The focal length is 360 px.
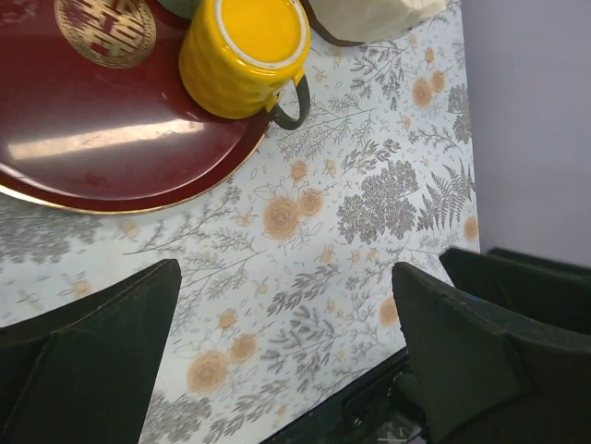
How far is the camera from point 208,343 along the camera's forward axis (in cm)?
35.5

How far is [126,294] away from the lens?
10.2 cm

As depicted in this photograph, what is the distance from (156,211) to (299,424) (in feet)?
0.986

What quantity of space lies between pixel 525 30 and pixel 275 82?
451 mm

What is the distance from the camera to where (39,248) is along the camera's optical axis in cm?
27.3

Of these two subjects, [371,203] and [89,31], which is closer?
[89,31]

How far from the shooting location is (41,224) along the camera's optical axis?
0.894 ft

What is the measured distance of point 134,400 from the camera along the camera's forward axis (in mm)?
107

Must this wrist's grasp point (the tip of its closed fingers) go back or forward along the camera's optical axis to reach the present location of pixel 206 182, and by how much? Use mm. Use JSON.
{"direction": "forward", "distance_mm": 171}

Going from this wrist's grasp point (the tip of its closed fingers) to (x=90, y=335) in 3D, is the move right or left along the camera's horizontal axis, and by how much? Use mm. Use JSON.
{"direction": "left", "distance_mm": 44}

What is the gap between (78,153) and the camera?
277 millimetres

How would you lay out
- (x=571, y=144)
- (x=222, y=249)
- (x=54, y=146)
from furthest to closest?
1. (x=571, y=144)
2. (x=222, y=249)
3. (x=54, y=146)

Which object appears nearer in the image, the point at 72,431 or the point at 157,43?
the point at 72,431

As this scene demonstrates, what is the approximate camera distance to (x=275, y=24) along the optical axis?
0.848ft

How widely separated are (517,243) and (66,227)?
643 millimetres

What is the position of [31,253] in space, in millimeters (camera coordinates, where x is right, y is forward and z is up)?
(-194, 271, -22)

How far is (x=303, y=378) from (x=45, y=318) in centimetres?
38.2

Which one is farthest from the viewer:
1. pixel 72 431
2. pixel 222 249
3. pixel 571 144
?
pixel 571 144

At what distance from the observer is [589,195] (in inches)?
19.69

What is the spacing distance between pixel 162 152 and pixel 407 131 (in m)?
0.329

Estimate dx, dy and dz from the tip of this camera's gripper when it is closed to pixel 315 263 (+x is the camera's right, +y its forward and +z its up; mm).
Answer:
(33, 270, -26)

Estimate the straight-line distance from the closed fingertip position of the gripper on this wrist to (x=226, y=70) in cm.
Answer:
17.1

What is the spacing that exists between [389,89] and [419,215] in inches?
7.01

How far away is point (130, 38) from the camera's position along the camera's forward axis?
291 millimetres

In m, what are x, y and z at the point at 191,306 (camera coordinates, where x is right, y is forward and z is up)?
(-0.092, 0.343, -0.077)

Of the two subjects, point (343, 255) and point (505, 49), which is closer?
point (343, 255)

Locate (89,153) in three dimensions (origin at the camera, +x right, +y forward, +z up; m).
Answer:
(-0.156, 0.282, 0.057)
